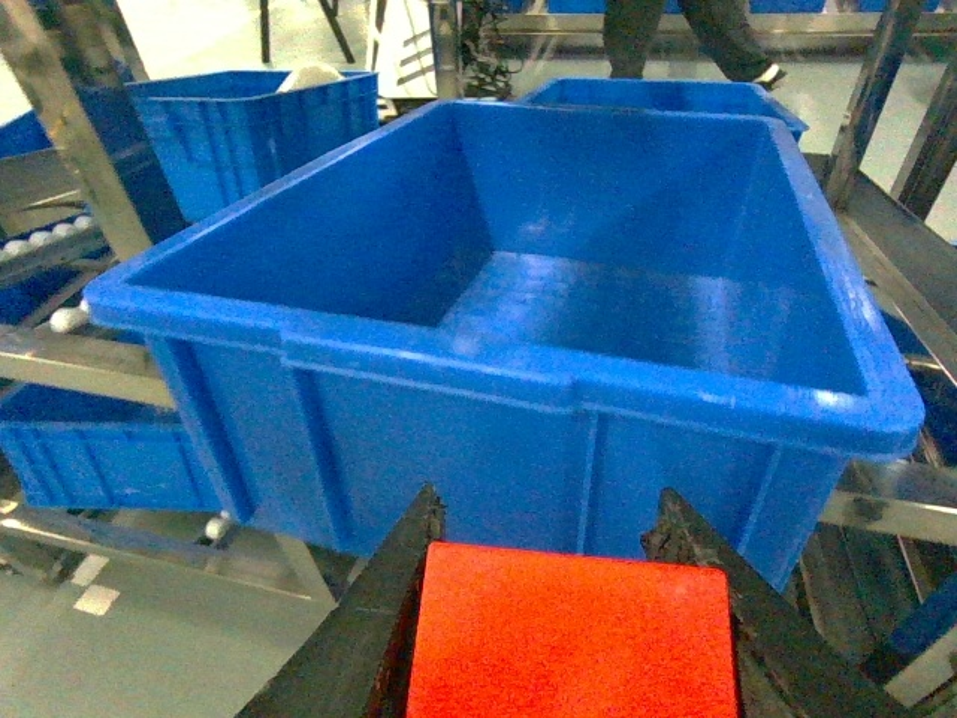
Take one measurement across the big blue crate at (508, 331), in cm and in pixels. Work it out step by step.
Actual size ≈ 34.0 cm
Endpoints: (88, 298), (903, 362)
Apparent size = sqrt((903 - 88)^2 + (362 - 298)^2) = 818 px
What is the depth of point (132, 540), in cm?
88.4
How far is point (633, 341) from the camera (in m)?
0.562
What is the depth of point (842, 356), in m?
0.238
